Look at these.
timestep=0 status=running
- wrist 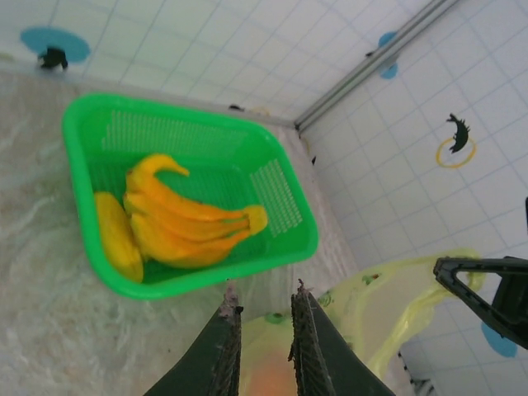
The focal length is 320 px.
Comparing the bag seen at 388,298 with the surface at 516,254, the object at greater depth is the surface at 516,254.
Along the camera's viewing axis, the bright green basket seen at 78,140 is 359 mm out.
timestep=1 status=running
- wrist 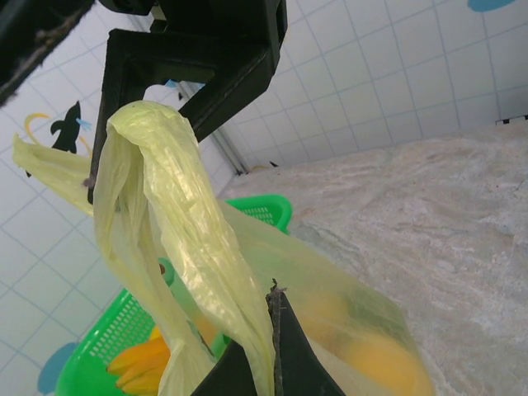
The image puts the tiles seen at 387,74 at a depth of 636 mm.
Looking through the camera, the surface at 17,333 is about 537 mm away.
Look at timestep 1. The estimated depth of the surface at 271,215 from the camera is 536 mm.
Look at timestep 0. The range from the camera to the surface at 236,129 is 569 mm.
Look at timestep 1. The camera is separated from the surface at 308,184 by 692 mm.
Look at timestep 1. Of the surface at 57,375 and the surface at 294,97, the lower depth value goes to the surface at 57,375.
